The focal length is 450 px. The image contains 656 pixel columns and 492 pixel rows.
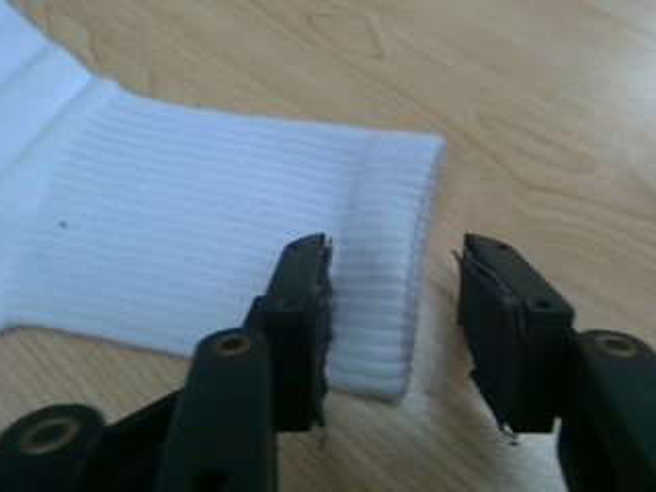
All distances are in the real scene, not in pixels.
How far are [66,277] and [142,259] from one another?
2.0cm

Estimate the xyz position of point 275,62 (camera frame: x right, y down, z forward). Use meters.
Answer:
(-0.017, -0.060, 0.147)

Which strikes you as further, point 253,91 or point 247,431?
point 253,91

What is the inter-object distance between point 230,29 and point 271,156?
58mm

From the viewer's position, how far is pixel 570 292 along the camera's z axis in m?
0.111

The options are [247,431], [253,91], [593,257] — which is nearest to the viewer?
[247,431]

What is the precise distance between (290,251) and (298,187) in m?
0.023

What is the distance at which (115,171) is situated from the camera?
13.0 cm

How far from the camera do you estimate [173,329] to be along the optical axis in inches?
4.47

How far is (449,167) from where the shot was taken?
12.8cm

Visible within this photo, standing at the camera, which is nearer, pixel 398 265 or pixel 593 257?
pixel 398 265

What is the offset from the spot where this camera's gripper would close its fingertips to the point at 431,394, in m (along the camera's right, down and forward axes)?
(0.009, 0.029, -0.007)

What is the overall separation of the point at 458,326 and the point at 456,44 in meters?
0.095

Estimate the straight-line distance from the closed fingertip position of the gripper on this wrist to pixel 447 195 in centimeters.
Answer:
3.0

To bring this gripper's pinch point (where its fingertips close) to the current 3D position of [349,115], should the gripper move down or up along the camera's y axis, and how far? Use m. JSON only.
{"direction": "up", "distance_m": 0.046}

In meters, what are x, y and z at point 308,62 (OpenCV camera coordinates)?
(-0.006, -0.060, 0.146)

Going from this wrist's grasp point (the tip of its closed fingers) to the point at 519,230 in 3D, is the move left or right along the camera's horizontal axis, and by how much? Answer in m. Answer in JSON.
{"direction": "right", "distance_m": 0.036}

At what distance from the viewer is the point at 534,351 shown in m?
0.068

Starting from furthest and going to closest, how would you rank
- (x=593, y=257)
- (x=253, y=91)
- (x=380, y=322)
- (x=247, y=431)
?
(x=253, y=91), (x=593, y=257), (x=380, y=322), (x=247, y=431)

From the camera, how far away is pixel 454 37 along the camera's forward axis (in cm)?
14.6

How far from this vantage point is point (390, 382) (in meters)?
0.100

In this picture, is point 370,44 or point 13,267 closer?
point 13,267

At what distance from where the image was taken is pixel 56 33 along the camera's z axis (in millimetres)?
158

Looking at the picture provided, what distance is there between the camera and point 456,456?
99 mm

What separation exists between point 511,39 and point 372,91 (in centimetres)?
5.2

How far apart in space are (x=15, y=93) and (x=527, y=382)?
6.48 inches

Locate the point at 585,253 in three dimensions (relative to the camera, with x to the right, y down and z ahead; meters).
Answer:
(0.069, 0.002, 0.115)
